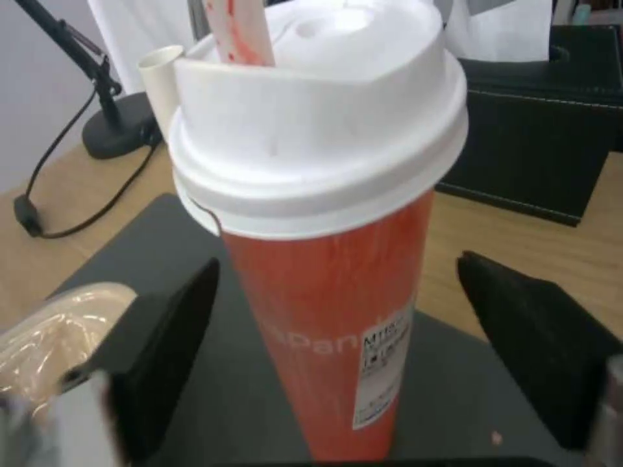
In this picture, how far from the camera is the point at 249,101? Roughly 6.3 cm.
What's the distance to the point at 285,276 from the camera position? The point at 285,276 sits about 8.3 cm away.
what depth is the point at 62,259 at 37.6 cm from the camera.
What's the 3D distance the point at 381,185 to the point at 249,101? They're about 3.0 cm apart.
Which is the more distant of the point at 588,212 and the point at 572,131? The point at 588,212.
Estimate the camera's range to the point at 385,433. 16.8 cm.
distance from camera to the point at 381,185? Depth: 6.5 cm.
